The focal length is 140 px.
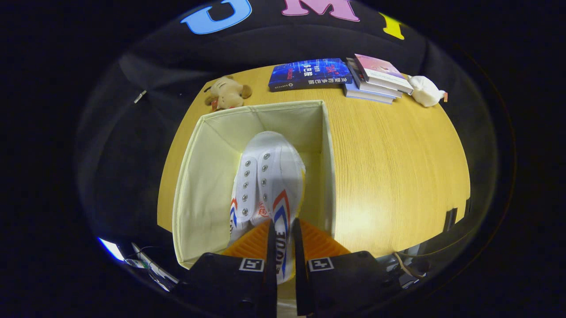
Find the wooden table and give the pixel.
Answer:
[398, 168]

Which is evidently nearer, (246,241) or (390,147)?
(246,241)

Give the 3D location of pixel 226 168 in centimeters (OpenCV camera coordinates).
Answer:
(-11.7, 0.9, 26.3)

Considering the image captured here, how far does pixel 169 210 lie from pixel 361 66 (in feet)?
2.722

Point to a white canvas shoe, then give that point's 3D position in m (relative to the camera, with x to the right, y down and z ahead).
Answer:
(267, 176), at (-0.019, 0.014, 0.141)

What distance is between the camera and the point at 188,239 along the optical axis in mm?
141

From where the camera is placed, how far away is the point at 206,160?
0.684ft

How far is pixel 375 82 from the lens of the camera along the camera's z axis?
0.292 m

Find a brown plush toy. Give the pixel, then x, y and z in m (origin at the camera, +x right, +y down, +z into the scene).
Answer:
(227,92), at (-0.195, -0.271, 0.393)

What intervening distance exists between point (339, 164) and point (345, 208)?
4.36 inches

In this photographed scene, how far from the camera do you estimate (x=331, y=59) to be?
0.380m

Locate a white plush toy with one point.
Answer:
(425,90)

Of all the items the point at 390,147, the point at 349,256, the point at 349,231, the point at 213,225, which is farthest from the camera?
the point at 390,147

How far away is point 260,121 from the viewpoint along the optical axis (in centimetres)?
20.1

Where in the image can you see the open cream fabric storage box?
(201,176)

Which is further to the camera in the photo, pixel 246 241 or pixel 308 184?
pixel 308 184

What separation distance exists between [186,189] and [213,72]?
32.69 inches

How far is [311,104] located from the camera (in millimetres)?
160

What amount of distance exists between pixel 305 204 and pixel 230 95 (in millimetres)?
427

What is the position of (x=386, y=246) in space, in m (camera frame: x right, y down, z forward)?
(0.207, 0.195, 0.200)

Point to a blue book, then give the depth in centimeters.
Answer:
(309, 73), 36.4 centimeters

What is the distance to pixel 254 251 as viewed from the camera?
3.25 inches

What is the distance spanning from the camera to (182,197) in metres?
0.153
